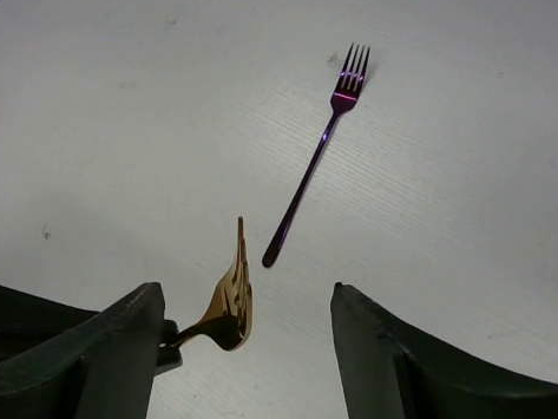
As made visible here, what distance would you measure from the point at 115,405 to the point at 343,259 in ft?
1.047

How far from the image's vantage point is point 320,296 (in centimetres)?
39.9

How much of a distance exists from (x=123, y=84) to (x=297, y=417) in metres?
0.387

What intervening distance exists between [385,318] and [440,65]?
1.170ft

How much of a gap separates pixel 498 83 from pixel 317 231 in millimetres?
191

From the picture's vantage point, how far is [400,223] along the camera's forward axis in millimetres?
393

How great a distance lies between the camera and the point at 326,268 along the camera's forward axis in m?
0.402

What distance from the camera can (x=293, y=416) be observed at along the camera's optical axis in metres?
0.383

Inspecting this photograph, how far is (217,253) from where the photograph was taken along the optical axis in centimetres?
43.4

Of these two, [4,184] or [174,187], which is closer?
[174,187]

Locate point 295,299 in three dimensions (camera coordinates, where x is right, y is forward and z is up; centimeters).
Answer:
(1.4, 40.4, -7.8)

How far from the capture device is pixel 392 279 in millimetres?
385

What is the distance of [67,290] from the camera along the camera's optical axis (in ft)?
1.556

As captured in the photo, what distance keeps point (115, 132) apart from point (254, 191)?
18.1 cm

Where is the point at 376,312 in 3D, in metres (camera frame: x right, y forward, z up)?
(0.024, 0.114, -0.025)

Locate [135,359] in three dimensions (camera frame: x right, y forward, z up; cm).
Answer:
(-3.5, 11.0, -3.7)

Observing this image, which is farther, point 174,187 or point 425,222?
point 174,187

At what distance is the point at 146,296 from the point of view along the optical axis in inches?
4.94

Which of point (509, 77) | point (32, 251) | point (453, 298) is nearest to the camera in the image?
point (453, 298)

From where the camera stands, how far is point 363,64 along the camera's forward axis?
431mm

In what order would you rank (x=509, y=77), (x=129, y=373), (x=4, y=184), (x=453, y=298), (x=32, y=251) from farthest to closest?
1. (x=4, y=184)
2. (x=32, y=251)
3. (x=509, y=77)
4. (x=453, y=298)
5. (x=129, y=373)

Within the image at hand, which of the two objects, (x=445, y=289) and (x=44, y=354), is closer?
(x=44, y=354)

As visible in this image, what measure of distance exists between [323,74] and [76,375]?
406 mm
